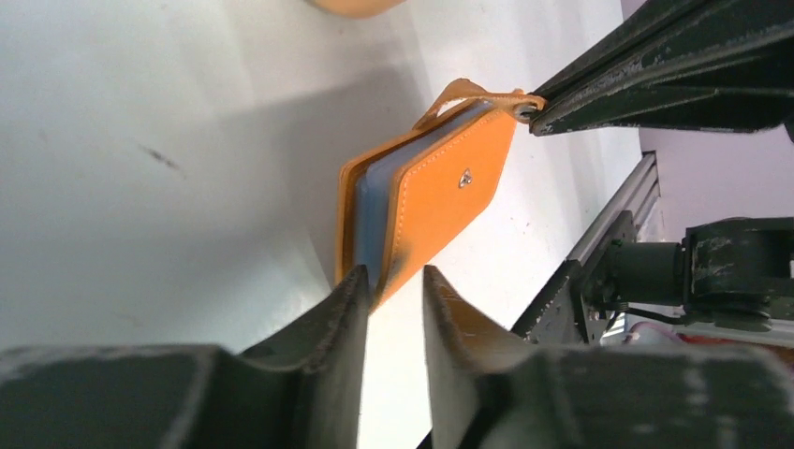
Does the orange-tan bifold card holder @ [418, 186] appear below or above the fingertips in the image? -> The orange-tan bifold card holder @ [418, 186] appears above the fingertips in the image.
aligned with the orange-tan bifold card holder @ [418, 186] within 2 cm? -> nope
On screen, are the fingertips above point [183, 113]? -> Nope.
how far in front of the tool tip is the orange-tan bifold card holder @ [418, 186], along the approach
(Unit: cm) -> Looks like 1.2 cm.
